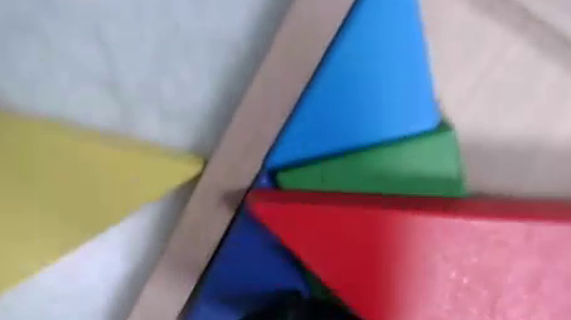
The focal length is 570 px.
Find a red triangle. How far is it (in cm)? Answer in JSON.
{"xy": [498, 286], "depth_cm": 10.7}
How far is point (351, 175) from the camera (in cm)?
10.9
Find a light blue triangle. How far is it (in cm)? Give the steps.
Position in the image: (371, 72)
Edge pixels: (331, 46), (435, 105)
Size in the image = √((435 − 331)² + (105 − 46)²) = 120 px
Actual size ≈ 2.2 cm
Distance from the camera = focal length × actual size ÷ size in the image = 570 × 2.2 ÷ 120 = 10.4 cm
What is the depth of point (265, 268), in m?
0.119
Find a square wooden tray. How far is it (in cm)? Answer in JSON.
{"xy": [276, 97], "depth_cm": 10.5}
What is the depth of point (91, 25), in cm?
10.7
